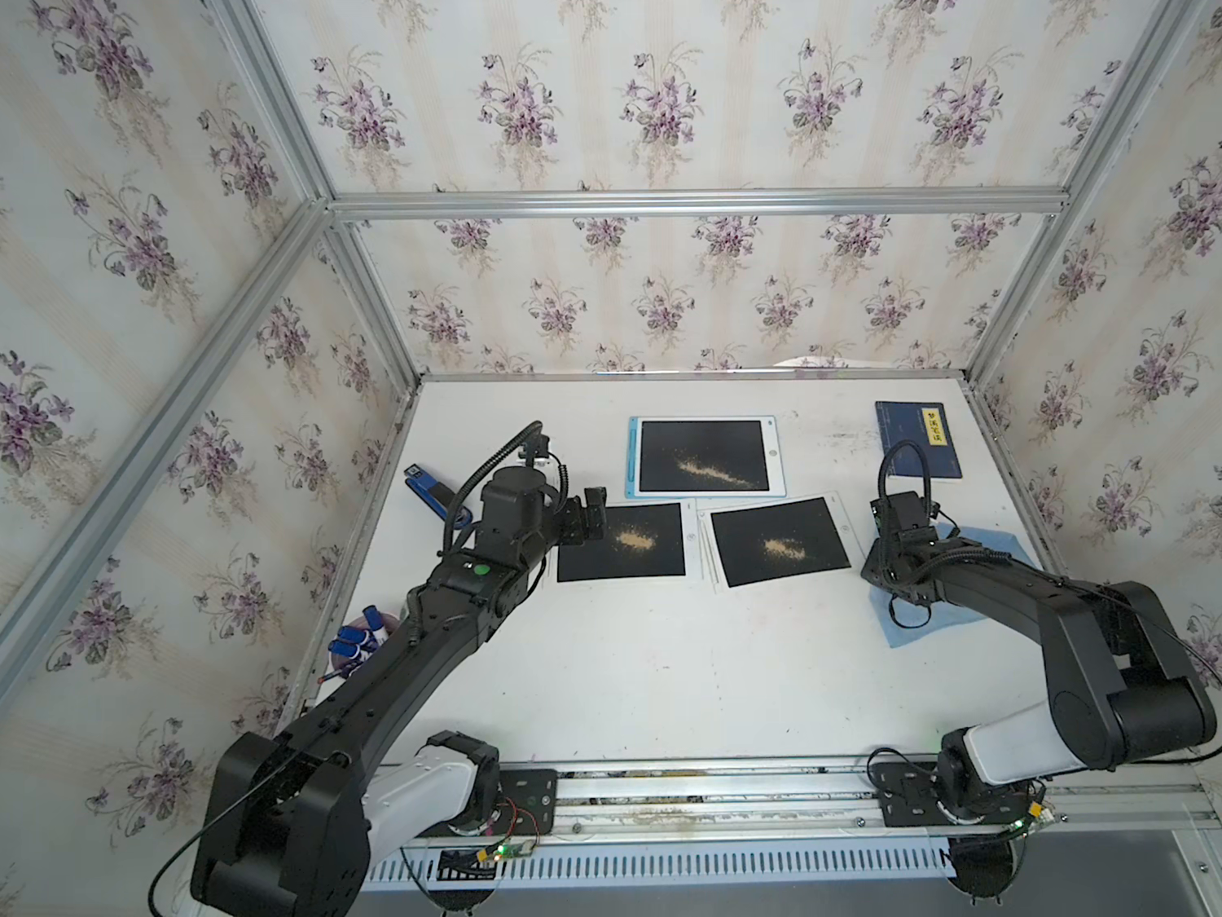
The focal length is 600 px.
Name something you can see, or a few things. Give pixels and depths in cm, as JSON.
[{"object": "blue framed drawing tablet", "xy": [669, 458], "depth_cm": 109.8}]
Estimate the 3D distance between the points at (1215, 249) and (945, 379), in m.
0.543
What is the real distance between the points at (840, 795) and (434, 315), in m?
1.056
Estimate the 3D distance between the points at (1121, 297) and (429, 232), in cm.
112.1
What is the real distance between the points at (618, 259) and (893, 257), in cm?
50.4
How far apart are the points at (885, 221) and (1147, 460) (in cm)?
54.8
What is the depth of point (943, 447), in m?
1.115
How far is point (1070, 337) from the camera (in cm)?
100.6
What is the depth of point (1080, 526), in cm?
99.5
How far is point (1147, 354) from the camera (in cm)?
85.9
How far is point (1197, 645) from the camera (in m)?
0.776
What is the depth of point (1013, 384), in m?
1.191
